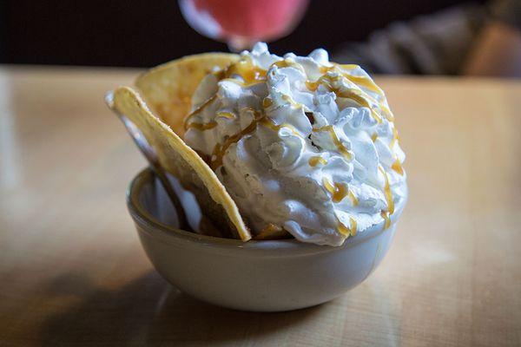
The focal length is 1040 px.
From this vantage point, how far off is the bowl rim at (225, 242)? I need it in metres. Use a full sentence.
Looking through the camera, the bowl rim at (225, 242) is about 0.471 m away.
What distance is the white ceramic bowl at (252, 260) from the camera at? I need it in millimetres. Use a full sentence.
From the lens, the white ceramic bowl at (252, 260) is about 470 mm away.
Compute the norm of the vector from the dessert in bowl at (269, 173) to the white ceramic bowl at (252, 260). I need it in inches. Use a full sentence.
The vector from the dessert in bowl at (269, 173) to the white ceramic bowl at (252, 260) has a length of 1.7 in.
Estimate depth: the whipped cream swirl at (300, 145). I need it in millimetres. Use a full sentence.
The whipped cream swirl at (300, 145) appears at a camera distance of 477 mm.
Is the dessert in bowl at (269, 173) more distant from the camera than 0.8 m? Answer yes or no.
no
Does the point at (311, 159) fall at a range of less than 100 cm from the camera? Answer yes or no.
yes
